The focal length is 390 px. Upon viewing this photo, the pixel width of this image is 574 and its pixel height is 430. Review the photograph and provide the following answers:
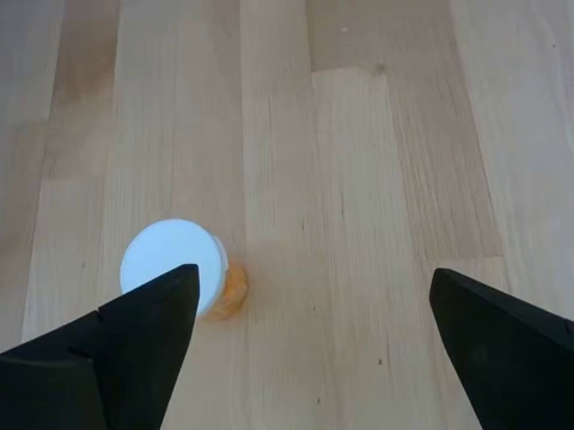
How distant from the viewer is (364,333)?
20.7cm

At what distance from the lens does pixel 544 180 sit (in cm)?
21.8

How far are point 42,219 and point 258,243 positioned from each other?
148 millimetres

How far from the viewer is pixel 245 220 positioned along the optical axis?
0.769 feet

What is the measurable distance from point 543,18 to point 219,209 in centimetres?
23.9

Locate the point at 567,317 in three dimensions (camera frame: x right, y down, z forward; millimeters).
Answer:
(143, 52, 197)

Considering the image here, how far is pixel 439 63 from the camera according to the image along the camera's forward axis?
248 millimetres

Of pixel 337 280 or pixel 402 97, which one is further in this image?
pixel 402 97

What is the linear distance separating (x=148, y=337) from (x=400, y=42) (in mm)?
248

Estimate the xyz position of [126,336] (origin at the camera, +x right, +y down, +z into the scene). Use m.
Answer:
(-0.029, 0.022, 0.069)

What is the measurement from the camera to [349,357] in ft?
0.672

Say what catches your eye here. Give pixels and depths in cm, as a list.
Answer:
- white cap (166,245): 16.5 cm

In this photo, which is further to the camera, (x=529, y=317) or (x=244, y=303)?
(x=244, y=303)

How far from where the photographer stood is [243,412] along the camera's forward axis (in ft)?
0.668

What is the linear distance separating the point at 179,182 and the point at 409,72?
16.3 cm

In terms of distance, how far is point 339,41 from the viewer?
262 millimetres

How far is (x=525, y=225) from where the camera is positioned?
213mm
